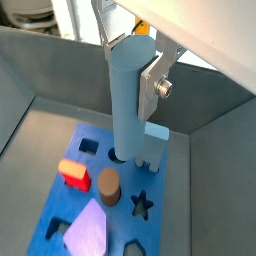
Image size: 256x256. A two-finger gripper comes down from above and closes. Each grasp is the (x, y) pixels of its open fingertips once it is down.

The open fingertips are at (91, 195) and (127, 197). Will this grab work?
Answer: Yes

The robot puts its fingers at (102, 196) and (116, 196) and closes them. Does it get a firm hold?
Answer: No

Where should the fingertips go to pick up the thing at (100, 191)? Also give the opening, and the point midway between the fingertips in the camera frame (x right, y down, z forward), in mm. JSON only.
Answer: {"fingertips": [[93, 193], [124, 184]], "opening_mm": 61, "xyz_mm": [-31, 90, 306]}

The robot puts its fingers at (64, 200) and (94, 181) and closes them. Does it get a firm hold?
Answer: No

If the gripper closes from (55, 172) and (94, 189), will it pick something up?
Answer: Yes

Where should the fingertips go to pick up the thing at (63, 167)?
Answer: [[61, 185], [90, 168]]

